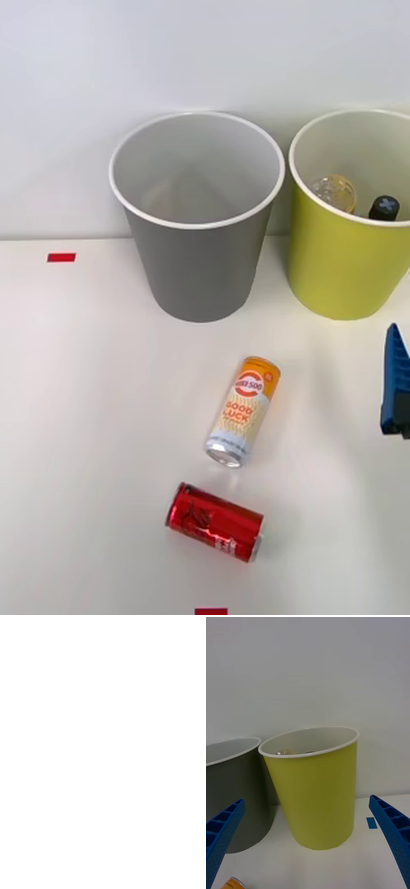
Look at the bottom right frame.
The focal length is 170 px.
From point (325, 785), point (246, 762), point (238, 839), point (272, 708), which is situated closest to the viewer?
point (325, 785)

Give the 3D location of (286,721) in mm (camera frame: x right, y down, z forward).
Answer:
(-54, -86, 440)

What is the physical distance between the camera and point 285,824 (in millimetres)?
433

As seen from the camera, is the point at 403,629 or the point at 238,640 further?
the point at 238,640

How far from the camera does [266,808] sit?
426 mm

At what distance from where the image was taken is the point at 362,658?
1.234 ft

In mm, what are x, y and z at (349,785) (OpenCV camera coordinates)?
(82, 63, 324)

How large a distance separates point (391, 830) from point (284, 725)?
0.38 m

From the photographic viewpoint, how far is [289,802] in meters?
0.32

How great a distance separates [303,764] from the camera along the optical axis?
0.26 m

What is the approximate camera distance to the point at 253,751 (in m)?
0.35

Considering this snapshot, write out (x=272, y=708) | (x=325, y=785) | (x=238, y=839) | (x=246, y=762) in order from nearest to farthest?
(x=325, y=785) → (x=246, y=762) → (x=238, y=839) → (x=272, y=708)

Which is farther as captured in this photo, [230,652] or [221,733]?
[221,733]

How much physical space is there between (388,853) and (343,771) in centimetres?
19.1

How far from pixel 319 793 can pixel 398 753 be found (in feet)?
0.92

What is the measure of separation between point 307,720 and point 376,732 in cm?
18.0

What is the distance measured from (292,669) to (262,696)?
0.323 feet

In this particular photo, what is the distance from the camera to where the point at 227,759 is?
11.84 inches

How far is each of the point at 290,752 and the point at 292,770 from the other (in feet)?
0.47

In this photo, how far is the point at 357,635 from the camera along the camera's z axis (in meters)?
0.36

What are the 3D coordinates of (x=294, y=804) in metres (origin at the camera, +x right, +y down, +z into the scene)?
(-0.025, 0.097, 0.316)

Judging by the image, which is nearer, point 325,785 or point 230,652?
point 325,785

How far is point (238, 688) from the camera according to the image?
0.42 metres
